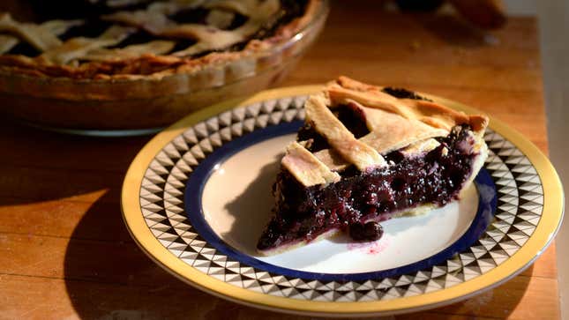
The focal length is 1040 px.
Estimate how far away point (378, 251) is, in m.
0.47
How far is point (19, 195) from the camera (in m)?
0.53
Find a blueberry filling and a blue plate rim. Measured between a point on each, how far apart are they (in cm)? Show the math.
Blueberry filling: at (370, 194), depth: about 49.1 cm
Blue plate rim: at (273, 269), depth: about 44.9 cm
Offset across the image: about 5.5 cm
Depth offset = 49.1 - 44.9 = 4.2 cm
Straight-line distance = sqrt(offset across the image^2 + depth offset^2) = sqrt(5.5^2 + 4.2^2) = 6.9 cm
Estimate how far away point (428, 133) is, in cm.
49.0
